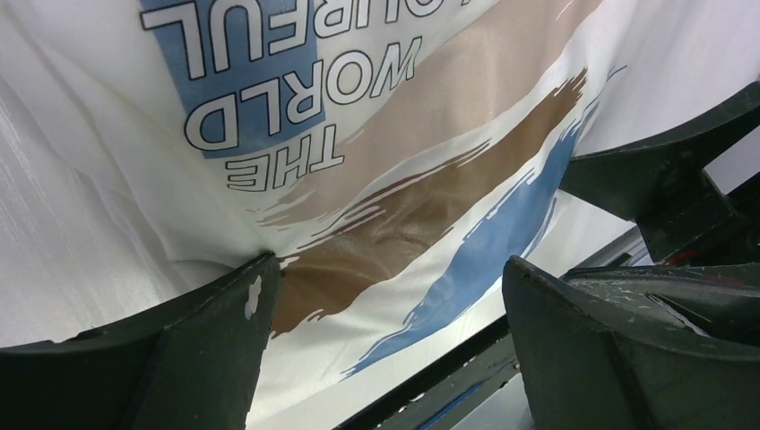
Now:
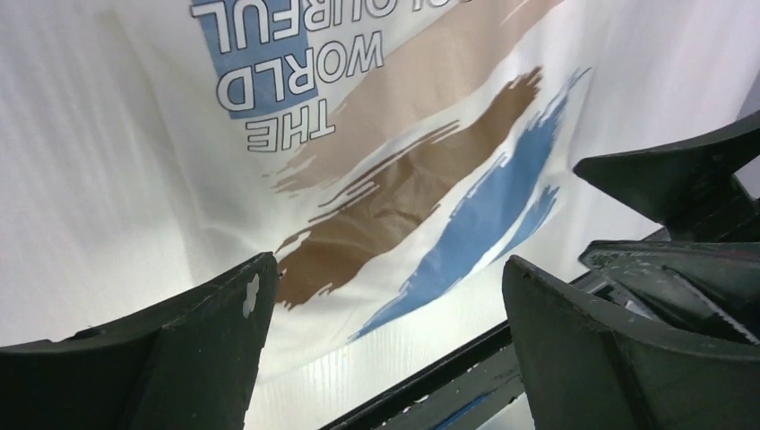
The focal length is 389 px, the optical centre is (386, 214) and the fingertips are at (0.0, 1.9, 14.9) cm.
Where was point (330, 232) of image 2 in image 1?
[322, 257]
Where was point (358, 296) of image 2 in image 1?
[354, 326]
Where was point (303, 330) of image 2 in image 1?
[289, 364]
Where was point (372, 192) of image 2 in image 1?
[376, 216]
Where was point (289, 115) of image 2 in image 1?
[285, 149]
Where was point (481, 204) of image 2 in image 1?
[501, 225]
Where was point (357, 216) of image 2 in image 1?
[355, 241]
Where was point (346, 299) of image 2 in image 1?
[339, 328]
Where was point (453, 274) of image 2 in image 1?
[464, 300]
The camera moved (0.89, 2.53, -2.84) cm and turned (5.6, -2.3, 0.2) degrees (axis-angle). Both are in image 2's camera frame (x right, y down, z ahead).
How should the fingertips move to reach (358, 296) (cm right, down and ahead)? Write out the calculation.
In image 1: (354, 326)
Lens distortion: small
Without the rotation = (354, 326) rotated by (-5.6, 2.3, -0.2) degrees = (369, 368)
Disparity in y = 368 - 296 = 72 px
Pixels from centre = 368 - 214 = 154 px
Depth = (focal length * move down - pixels from centre * move ahead) / disparity = (389 * 2.53 - 154 * (-2.84)) / 72 = (984.17 - (-437.36)) / 72 = 1421.53 / 72 = 19.7 cm
Right of the camera = (x - centre x) * depth / focal length = (358 - 386) * 19.7 / 389 = -1.4 cm
Down from the camera = (y - centre y) * depth / focal length = (296 - 214) * 19.7 / 389 = 4.2 cm
From the fingertips = (right, down, depth) - fingertips = (-1.4, 4.2, 19.7) - (0.0, 1.9, 14.9) = (-1.4, 2.3, 4.8) cm
Is that point where the fingertips would close? no
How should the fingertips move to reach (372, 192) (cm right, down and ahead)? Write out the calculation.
In image 1: (376, 216)
Lens distortion: small
Without the rotation = (376, 216) rotated by (-5.6, 2.3, -0.2) degrees = (392, 254)
Disparity in y = 254 - 192 = 62 px
Pixels from centre = 254 - 214 = 40 px
Depth = (focal length * move down - pixels from centre * move ahead) / disparity = (389 * 2.53 - 40 * (-2.84)) / 62 = (984.17 - (-113.6)) / 62 = 1097.77 / 62 = 17.7 cm
Right of the camera = (x - centre x) * depth / focal length = (372 - 386) * 17.7 / 389 = -0.6 cm
Down from the camera = (y - centre y) * depth / focal length = (192 - 214) * 17.7 / 389 = -1.0 cm
From the fingertips = (right, down, depth) - fingertips = (-0.6, -1.0, 17.7) - (0.0, 1.9, 14.9) = (-0.6, -2.9, 2.8) cm
Is that point where the fingertips would close? no
